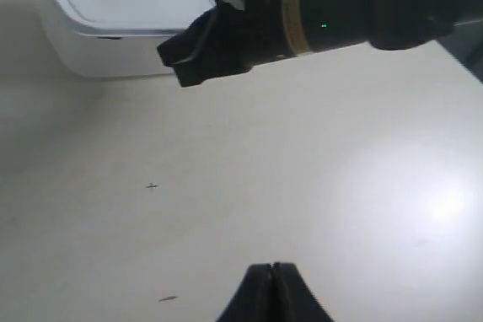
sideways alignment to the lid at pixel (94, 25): 14.8 cm left
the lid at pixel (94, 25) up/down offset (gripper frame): 7.3 cm up
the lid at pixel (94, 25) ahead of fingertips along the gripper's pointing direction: 27.6 cm
